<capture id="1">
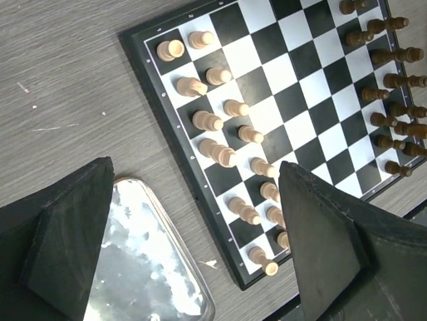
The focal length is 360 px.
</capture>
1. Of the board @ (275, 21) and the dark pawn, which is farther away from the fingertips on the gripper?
The dark pawn
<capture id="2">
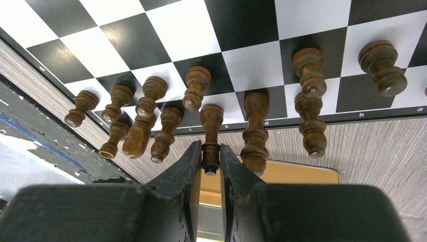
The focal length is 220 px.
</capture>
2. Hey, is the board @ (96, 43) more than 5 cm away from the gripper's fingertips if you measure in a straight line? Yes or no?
Yes
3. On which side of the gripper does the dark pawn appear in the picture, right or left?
Left
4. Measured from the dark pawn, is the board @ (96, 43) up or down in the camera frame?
Up
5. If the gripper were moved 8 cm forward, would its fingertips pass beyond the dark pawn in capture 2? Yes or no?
Yes
